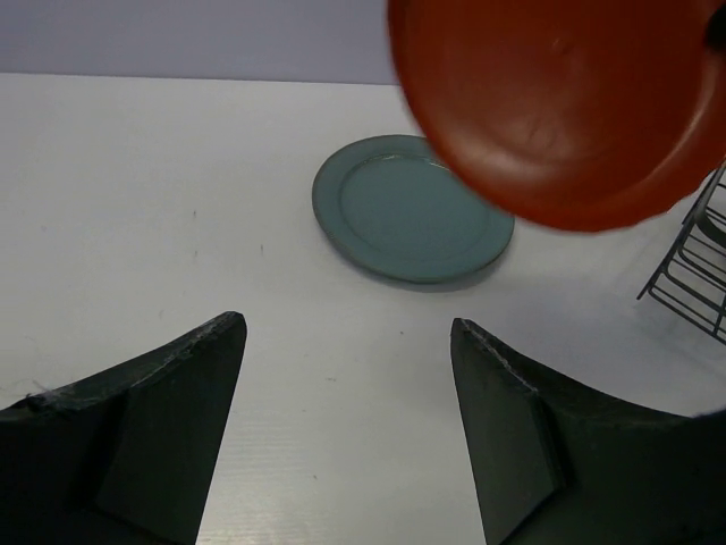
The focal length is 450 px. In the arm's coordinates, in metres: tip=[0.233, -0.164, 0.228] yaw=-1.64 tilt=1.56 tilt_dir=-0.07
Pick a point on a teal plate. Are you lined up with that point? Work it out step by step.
Teal plate: at (391, 207)
Where the gripper would land if it went straight down: (314, 487)
Gap right in the picture ≈ 0.060 m
Gap up in the picture ≈ 0.281 m
Picture right, in the arm's axes = (cos(yaw), sin(yaw)) = (cos(-1.64), sin(-1.64)) = (-0.069, -0.998)
Picture up, in the arm's axes = (-sin(yaw), cos(yaw)) = (0.998, -0.069)
Move = gap right × picture right + gap up × picture up = 0.060 × (-0.069, -0.998) + 0.281 × (0.998, -0.069) = (0.276, -0.079) m
Goal = tip + move = (0.233, -0.164) + (0.276, -0.079) = (0.509, -0.243) m
Distance to move = √(0.276² + (-0.079)²) = 0.287 m
Lined up (within 0.02 m)? 0.287 ≥ 0.02, so no
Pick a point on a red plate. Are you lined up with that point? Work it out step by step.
Red plate: at (579, 110)
Where the gripper would land if it went straight down: (314, 487)
Gap right in the picture ≈ 0.104 m
Gap up in the picture ≈ 0.114 m
Picture right, in the arm's axes = (cos(yaw), sin(yaw)) = (cos(-1.64), sin(-1.64)) = (-0.069, -0.998)
Picture up, in the arm's axes = (-sin(yaw), cos(yaw)) = (0.998, -0.069)
Move = gap right × picture right + gap up × picture up = 0.104 × (-0.069, -0.998) + 0.114 × (0.998, -0.069) = (0.107, -0.112) m
Goal = tip + move = (0.233, -0.164) + (0.107, -0.112) = (0.340, -0.276) m
Distance to move = √(0.107² + (-0.112)²) = 0.155 m
Lined up (within 0.02 m)? 0.155 ≥ 0.02, so no
